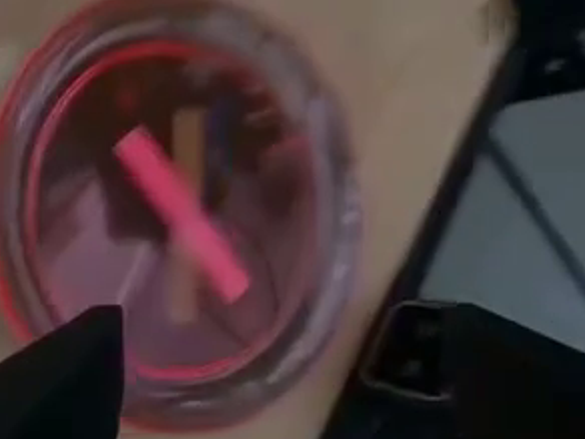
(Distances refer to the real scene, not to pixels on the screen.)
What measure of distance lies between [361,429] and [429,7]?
218 mm

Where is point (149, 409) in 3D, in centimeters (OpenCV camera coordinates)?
(-5.1, 6.7, 22.5)

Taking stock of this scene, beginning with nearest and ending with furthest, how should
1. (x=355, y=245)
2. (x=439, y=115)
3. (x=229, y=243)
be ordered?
(x=229, y=243), (x=355, y=245), (x=439, y=115)

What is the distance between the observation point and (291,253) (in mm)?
274

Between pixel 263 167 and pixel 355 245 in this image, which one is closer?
pixel 263 167

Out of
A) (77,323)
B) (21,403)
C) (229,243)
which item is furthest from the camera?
(229,243)

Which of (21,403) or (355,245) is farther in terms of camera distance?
(355,245)

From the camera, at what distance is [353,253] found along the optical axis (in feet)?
0.993

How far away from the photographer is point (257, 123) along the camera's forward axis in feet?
0.872

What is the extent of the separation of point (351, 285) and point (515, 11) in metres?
0.215

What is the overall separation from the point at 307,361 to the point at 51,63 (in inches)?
6.26

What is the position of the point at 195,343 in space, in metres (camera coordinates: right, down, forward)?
(-0.037, 0.046, 0.239)

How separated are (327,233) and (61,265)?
12.3 cm

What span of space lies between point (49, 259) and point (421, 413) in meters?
0.156

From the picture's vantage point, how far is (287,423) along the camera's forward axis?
27.1 centimetres

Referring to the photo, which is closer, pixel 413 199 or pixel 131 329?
pixel 131 329

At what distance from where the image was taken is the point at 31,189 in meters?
0.202

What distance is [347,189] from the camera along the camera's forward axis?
0.301 m

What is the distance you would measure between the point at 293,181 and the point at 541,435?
20.4 centimetres

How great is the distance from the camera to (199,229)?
0.800 ft

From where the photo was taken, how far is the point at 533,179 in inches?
79.59

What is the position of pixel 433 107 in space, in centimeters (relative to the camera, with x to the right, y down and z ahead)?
(7.3, -5.8, 34.6)

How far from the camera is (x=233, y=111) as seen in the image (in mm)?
258
